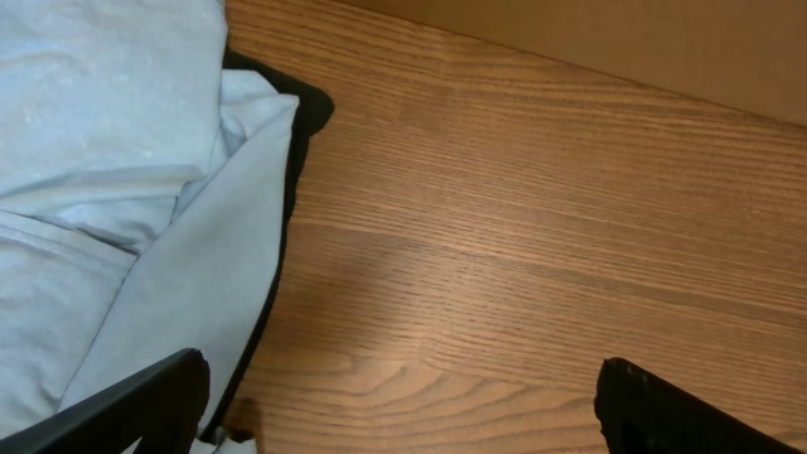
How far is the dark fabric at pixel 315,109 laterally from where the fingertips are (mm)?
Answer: 63 left
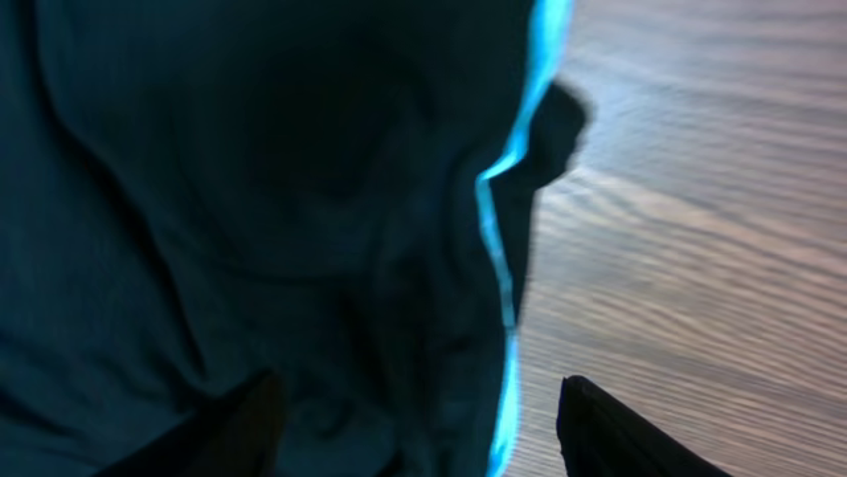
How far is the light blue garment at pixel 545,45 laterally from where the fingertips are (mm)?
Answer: 46 right
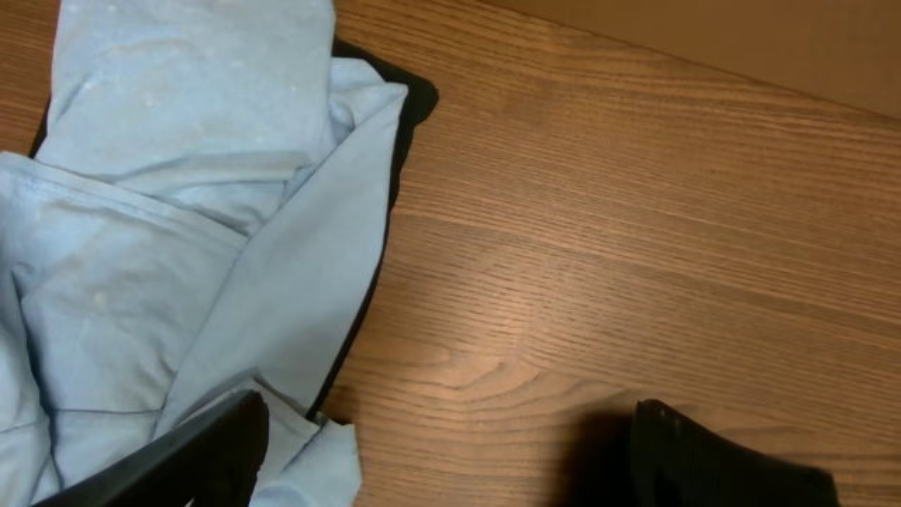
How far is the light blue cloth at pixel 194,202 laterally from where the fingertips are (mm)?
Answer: 160 left
